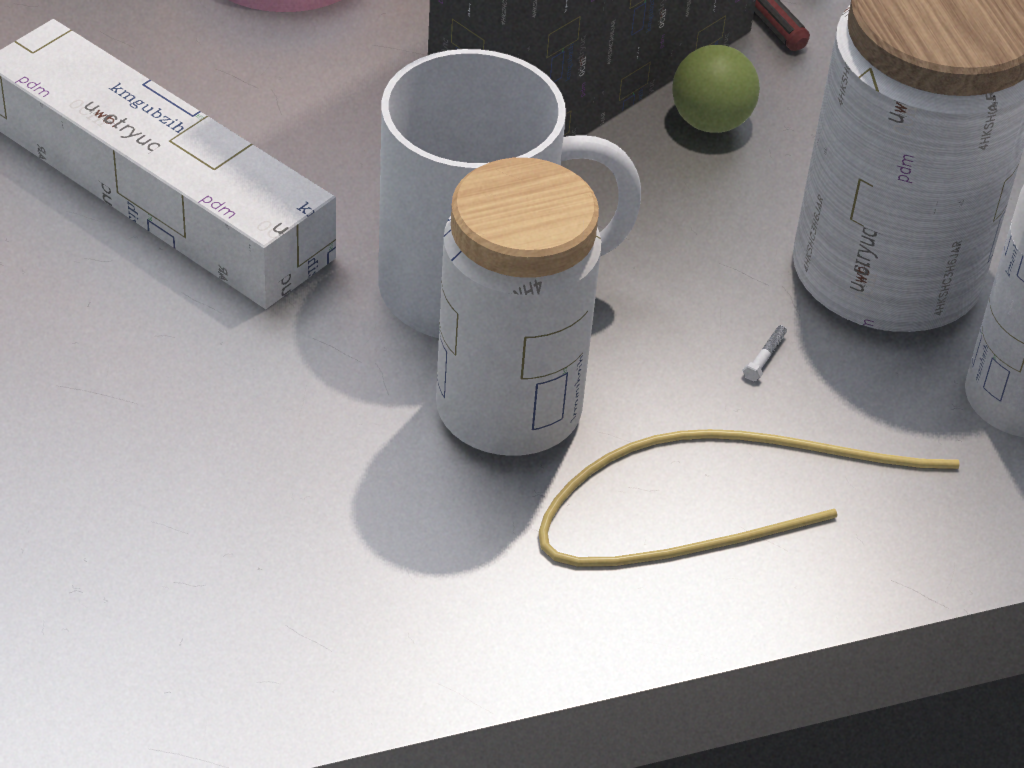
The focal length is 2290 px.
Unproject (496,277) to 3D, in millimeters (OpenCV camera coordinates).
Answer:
(-6, -42, 903)

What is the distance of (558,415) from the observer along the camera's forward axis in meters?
0.964

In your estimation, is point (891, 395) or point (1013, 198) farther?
point (1013, 198)

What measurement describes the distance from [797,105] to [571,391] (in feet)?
0.880

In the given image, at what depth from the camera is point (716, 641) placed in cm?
91.8

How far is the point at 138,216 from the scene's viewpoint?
3.479ft

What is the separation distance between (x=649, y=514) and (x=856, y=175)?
0.566 feet

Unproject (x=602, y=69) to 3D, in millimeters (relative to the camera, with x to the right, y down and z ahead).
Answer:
(44, -152, 1104)

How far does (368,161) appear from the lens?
1.105 meters

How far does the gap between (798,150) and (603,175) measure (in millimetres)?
100

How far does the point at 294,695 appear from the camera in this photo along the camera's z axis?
34.96 inches

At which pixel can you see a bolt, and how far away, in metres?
(764, 355), 1.021 metres

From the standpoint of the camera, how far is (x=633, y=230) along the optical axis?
1082mm

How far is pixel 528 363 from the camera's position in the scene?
36.67 inches

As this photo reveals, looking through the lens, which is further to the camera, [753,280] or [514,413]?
[753,280]

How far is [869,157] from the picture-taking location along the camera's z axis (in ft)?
3.199

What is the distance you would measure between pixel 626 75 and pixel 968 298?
207mm

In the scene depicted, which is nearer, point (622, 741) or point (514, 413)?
point (622, 741)
